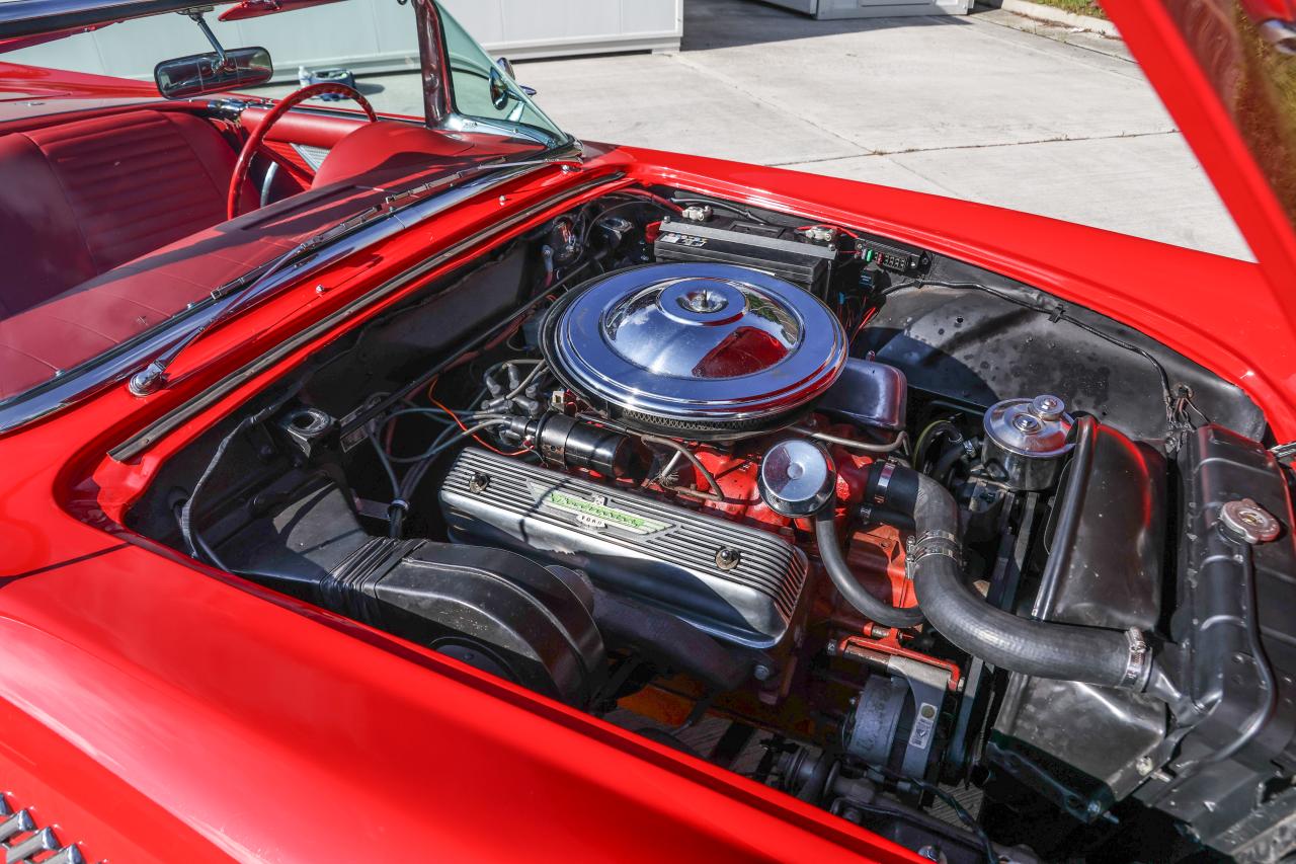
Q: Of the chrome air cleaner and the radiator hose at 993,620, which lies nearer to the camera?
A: The radiator hose, I think.
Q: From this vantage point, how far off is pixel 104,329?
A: Estimated at 44.5 inches.
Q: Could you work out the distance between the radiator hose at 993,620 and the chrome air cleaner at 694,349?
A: Around 18.5 inches, point to point.
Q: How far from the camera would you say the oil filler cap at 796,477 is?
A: Close to 42.7 inches.
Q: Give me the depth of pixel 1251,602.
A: Around 35.2 inches.
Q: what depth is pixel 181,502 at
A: Somewhere near 41.1 inches.
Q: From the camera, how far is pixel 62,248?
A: The depth is 65.2 inches.
